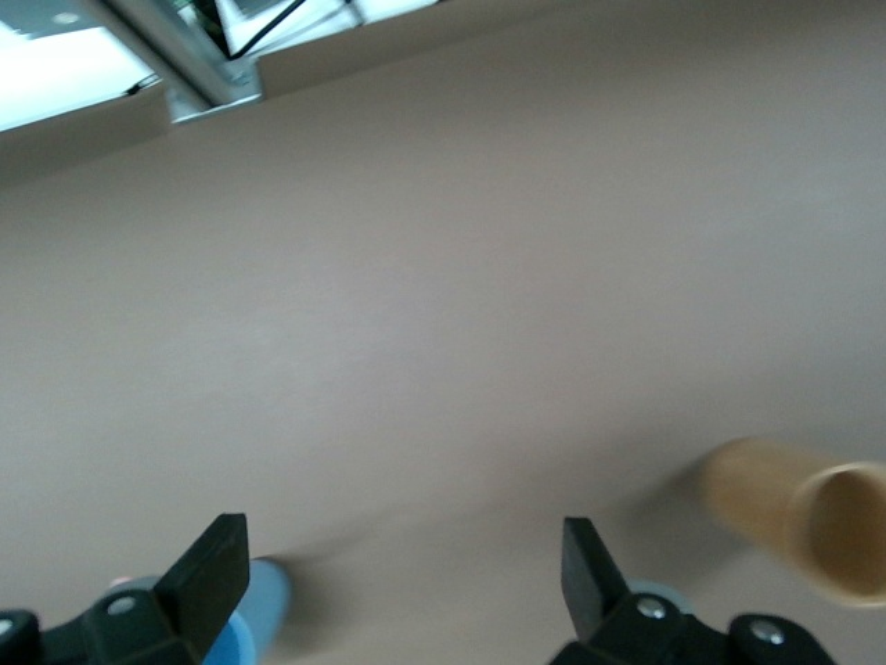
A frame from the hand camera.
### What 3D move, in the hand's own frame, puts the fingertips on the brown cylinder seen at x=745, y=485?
right: 222 millimetres, down: 70 millimetres and forward: 200 millimetres

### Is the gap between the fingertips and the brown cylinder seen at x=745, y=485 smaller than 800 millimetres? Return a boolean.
true

